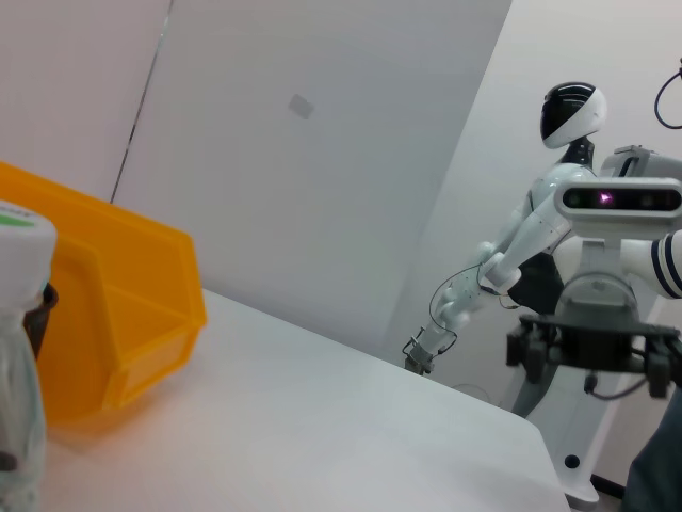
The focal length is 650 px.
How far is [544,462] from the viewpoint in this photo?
2.145ft

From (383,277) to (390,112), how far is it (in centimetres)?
20.7

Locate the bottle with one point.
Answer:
[16,353]

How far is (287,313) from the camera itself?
850 mm

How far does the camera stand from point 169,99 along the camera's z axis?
0.832 m

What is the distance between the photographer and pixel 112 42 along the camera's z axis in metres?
0.730

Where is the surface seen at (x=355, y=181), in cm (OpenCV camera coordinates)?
(2.7, -9.7, 81.6)

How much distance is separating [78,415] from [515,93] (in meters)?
2.216

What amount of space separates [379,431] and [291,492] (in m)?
0.166

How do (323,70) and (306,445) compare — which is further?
(323,70)

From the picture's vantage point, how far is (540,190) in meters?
1.947

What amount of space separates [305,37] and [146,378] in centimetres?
51.2

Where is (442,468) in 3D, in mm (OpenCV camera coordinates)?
(92, 177, 551)

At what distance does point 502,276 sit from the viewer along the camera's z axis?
73.23 inches

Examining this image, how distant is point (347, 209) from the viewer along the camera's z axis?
822 mm

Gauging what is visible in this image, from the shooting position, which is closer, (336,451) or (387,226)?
(336,451)

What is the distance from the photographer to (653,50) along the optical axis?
2266mm

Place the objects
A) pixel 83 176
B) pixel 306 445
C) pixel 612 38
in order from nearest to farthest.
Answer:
pixel 306 445, pixel 83 176, pixel 612 38

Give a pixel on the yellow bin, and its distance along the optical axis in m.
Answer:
[108, 309], 0.374 m
